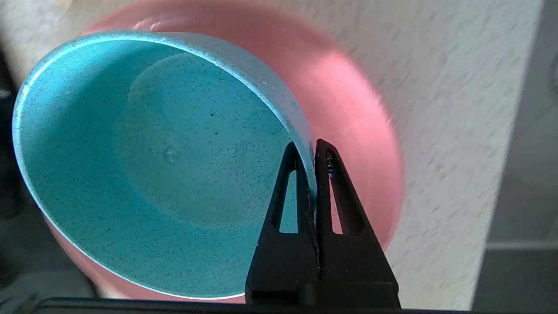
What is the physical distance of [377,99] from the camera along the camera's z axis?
5.92 inches

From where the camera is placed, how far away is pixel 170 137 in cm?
17.2

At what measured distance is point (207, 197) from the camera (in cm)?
18.5

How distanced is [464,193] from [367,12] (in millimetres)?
120

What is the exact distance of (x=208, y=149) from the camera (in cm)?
17.3

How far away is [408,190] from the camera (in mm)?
170

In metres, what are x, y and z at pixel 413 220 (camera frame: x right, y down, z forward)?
(0.084, 0.037, 0.177)

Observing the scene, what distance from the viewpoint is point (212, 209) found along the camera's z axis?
0.187 metres

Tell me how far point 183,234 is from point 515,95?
0.685ft

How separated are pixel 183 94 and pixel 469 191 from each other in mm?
179

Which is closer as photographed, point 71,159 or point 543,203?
point 71,159

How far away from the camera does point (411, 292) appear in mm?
198

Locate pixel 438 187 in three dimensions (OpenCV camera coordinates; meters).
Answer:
(0.095, 0.016, 0.169)

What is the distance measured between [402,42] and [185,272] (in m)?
0.178

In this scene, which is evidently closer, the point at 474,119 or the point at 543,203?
the point at 474,119

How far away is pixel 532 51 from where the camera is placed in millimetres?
142
